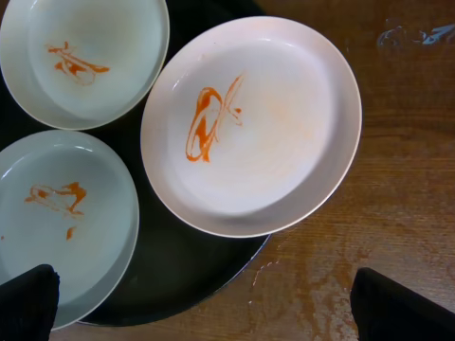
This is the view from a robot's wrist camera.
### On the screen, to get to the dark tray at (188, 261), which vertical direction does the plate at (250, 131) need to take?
Down.

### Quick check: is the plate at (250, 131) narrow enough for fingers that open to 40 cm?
Yep.

